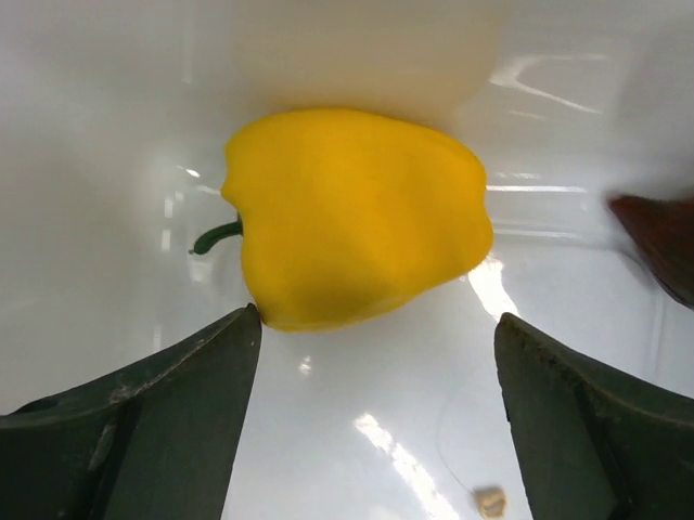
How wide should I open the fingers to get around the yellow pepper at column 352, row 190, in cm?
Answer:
7.1 cm
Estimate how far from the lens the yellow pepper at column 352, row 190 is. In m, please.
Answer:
0.147 m
